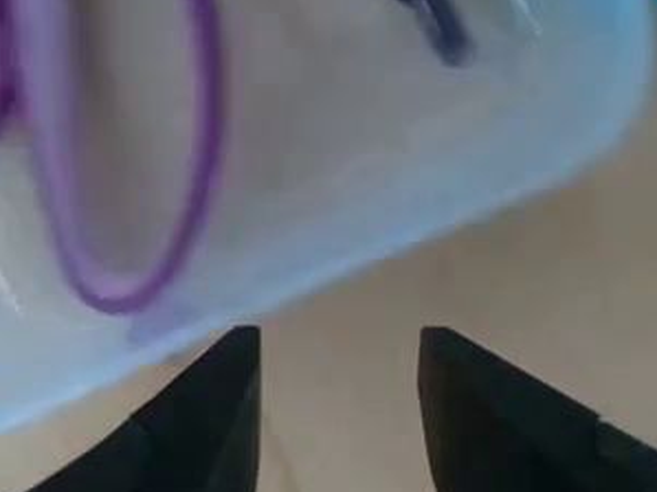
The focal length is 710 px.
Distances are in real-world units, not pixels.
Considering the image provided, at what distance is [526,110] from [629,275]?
3.4cm

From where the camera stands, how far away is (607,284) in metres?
0.128

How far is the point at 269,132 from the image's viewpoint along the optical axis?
5.12 inches

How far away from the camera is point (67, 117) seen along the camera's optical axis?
0.128 metres

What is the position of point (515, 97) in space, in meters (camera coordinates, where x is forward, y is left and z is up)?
(0.122, -0.031, 0.025)

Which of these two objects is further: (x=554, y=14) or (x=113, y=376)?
(x=113, y=376)

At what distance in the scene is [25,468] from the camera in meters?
0.158

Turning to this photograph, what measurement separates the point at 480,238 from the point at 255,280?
4.2 centimetres

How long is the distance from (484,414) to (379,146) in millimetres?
60

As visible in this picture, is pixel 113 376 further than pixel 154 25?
Yes

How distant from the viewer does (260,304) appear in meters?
0.139

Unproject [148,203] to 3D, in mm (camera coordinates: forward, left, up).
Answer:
(136, 35, 8)

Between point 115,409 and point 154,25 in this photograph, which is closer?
point 154,25

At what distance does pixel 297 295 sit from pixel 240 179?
25 mm

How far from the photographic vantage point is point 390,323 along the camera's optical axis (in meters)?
0.136

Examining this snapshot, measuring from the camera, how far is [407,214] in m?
0.130

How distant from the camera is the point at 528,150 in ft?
0.407

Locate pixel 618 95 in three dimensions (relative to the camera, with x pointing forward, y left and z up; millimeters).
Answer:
(120, -47, 25)

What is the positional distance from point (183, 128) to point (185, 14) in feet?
0.067

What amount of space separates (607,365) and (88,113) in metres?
0.106

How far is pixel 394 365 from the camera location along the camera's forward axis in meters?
0.138
